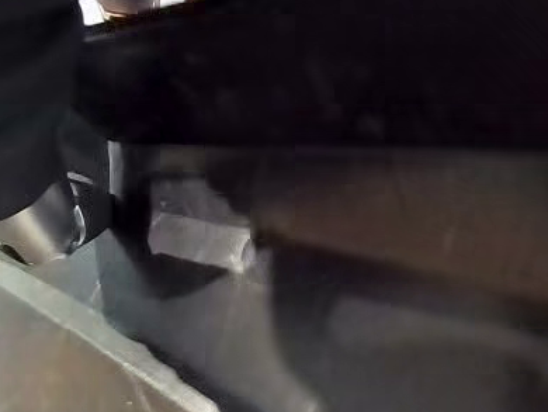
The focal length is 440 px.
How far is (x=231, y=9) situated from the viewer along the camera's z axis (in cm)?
7.9

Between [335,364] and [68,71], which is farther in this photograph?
[335,364]

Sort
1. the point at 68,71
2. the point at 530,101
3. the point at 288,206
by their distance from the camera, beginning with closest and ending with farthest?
1. the point at 68,71
2. the point at 530,101
3. the point at 288,206

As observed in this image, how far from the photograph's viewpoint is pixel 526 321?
85mm

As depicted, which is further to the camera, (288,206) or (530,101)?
(288,206)

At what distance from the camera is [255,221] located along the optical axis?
0.110 metres

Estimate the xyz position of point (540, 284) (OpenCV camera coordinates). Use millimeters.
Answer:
(44, 13, 87)

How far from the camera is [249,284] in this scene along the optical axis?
0.115 meters

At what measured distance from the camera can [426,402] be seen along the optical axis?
92mm

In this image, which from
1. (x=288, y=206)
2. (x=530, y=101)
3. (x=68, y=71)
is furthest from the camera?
(x=288, y=206)

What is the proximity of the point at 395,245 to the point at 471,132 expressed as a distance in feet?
0.082

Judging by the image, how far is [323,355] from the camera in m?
0.103

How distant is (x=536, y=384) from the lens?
8.3 centimetres

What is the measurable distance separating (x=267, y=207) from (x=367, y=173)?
24 mm

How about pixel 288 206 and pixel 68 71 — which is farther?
pixel 288 206

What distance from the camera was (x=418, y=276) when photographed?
3.66 inches

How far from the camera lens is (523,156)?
9.1 centimetres

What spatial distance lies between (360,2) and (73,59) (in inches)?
1.83

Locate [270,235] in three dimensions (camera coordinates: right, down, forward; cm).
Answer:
(-0.1, 0.7, 10.8)

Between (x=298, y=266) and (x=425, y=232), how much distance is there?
0.027 meters

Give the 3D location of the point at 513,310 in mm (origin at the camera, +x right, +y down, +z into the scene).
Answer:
(40, 18, 86)

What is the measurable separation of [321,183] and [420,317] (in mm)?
34
